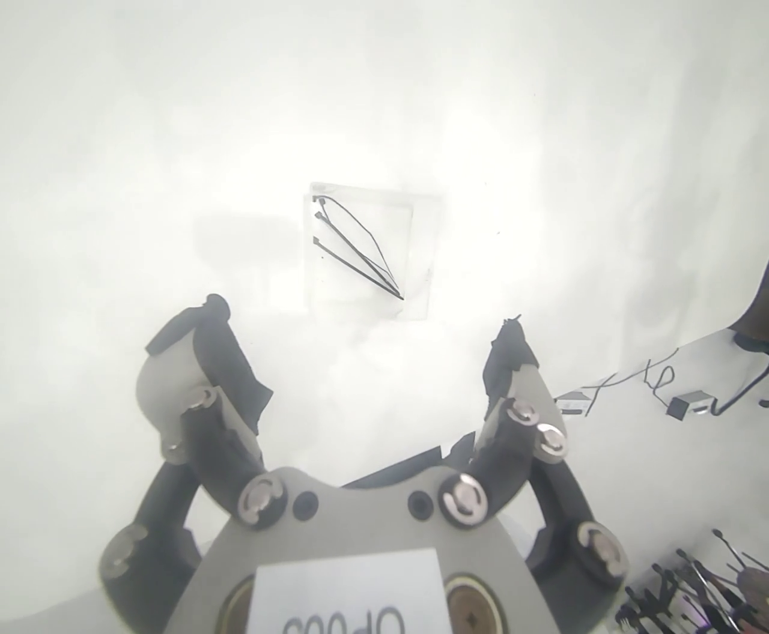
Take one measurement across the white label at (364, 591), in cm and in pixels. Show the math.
Real span ≈ 3.4 cm
Edge pixels: (252, 591), (444, 591)
Span in the image = 444 − 252 = 192 px
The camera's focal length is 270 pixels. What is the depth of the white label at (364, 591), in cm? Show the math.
Depth = focal length × real span ÷ span in the image = 270 × 3.4 ÷ 192 = 4.8 cm
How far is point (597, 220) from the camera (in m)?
0.284
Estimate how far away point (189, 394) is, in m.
0.081
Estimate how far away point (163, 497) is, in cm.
7.5
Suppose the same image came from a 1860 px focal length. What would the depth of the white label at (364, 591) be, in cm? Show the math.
Depth = focal length × real span ÷ span in the image = 1860 × 3.4 ÷ 192 = 32.9 cm
